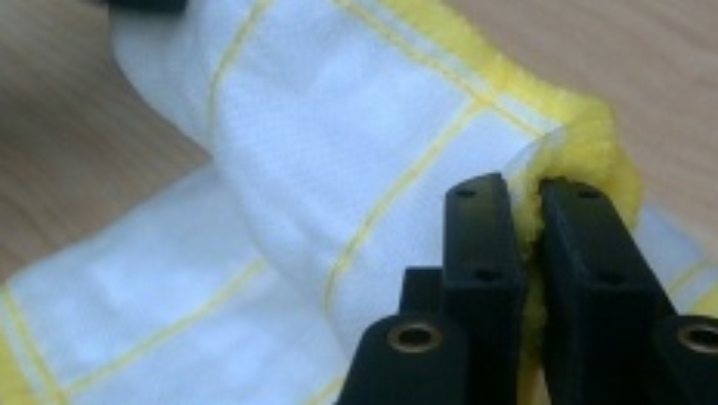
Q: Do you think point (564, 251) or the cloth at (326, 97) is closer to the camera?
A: point (564, 251)
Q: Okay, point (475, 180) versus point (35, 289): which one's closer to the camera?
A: point (475, 180)
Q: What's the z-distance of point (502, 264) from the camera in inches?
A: approx. 2.9 in
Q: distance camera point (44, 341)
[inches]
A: approx. 7.1 in
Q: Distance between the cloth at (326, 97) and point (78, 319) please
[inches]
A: approx. 4.0 in
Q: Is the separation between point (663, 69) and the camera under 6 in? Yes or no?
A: no
